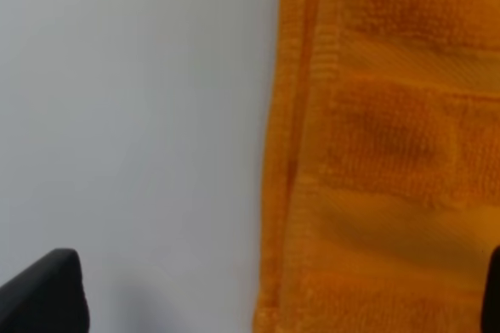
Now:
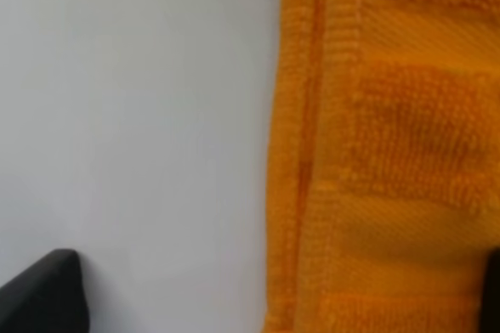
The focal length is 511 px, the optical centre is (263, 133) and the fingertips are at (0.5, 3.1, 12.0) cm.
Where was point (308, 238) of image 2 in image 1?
[292, 222]
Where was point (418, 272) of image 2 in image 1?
[383, 257]
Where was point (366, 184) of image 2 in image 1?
[339, 178]
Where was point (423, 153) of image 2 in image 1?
[385, 152]
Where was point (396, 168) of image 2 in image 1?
[363, 165]
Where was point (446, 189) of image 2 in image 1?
[403, 184]
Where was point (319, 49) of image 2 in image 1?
[305, 71]
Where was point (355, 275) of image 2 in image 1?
[331, 257]
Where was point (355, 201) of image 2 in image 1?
[330, 193]
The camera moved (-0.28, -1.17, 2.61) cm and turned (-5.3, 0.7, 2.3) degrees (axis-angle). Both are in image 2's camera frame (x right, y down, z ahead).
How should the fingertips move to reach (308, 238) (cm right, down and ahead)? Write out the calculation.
In image 1: (292, 222)
Lens distortion: small
Corrected for the turn = (292, 222) rotated by (5.3, -0.7, -2.3) degrees = (288, 173)
Parallax in y = 173 - 238 = -65 px
Pixels from centre = 173 - 133 = 40 px
Depth = (focal length · move down - pixels from centre · move ahead) / parallax = (511 · (-1.17) - 40 · 2.61) / (-65) = (-597.87 - 104.4) / (-65) = -702.27 / (-65) = 10.8 cm
Right of the camera = (x - centre x) · depth / focal length = (308 - 263) · 10.8 / 511 = 1.0 cm
Down from the camera = (y - centre y) · depth / focal length = (238 - 133) · 10.8 / 511 = 2.2 cm
Offset = (right, down, depth) - fingertips = (1.0, 2.2, 10.8) - (0.5, 3.1, 12.0) = (0.5, -0.9, -1.2) cm
Would the fingertips close on that exact spot? maybe
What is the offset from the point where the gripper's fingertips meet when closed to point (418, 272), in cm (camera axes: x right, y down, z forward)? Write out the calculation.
In image 1: (383, 257)
Lens distortion: small
Corrected for the turn = (383, 257) rotated by (5.3, -0.7, -2.3) degrees = (378, 203)
Parallax in y = 203 - 272 = -69 px
Pixels from centre = 203 - 133 = 70 px
Depth = (focal length · move down - pixels from centre · move ahead) / parallax = (511 · (-1.17) - 70 · 2.61) / (-69) = (-597.87 - 182.7) / (-69) = -780.57 / (-69) = 11.3 cm
Right of the camera = (x - centre x) · depth / focal length = (418 - 263) · 11.3 / 511 = 3.4 cm
Down from the camera = (y - centre y) · depth / focal length = (272 - 133) · 11.3 / 511 = 3.1 cm
Offset = (right, down, depth) - fingertips = (3.4, 3.1, 11.3) - (0.5, 3.1, 12.0) = (2.9, 0.0, -0.7) cm
Would the fingertips close on that exact spot? maybe
